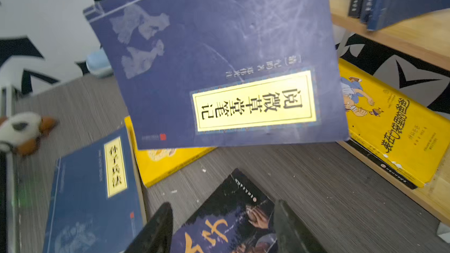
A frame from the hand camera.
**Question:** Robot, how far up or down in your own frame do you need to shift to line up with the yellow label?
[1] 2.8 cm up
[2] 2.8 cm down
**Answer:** 1

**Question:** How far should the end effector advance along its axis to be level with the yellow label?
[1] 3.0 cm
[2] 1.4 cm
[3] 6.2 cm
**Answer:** 3

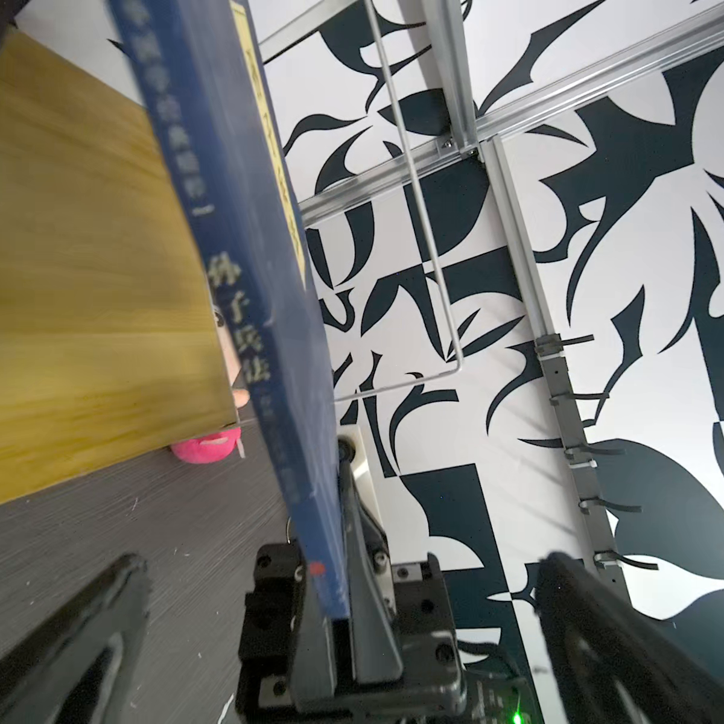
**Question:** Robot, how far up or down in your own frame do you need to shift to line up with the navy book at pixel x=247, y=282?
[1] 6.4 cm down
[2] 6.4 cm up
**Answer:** 2

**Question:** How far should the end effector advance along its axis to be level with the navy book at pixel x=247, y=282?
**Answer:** 1.2 cm

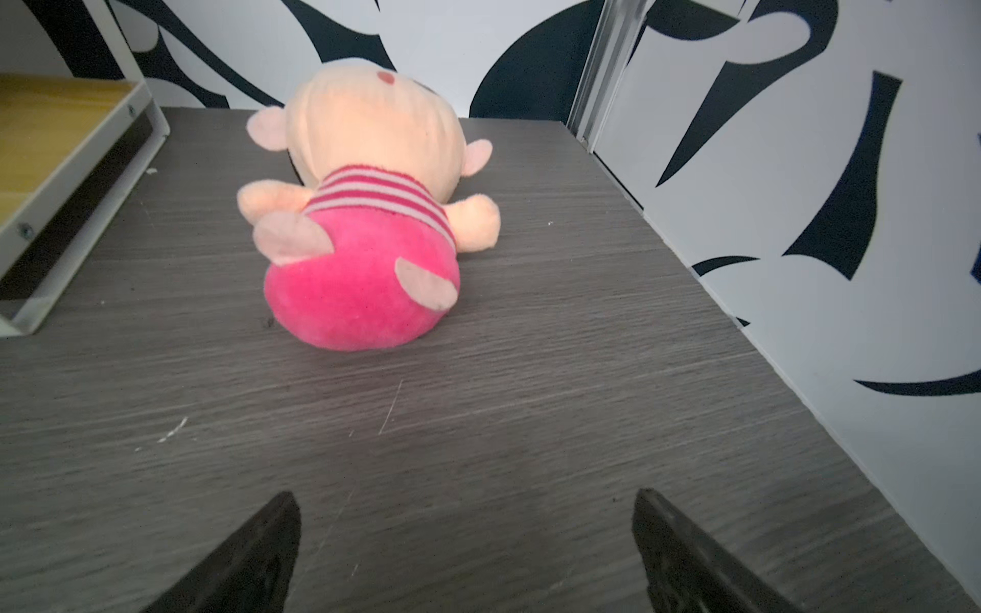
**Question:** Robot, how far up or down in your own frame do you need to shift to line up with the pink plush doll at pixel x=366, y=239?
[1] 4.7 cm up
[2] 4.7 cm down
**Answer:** 1

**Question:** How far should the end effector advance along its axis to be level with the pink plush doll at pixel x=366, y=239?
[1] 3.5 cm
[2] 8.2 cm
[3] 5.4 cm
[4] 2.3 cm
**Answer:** 2

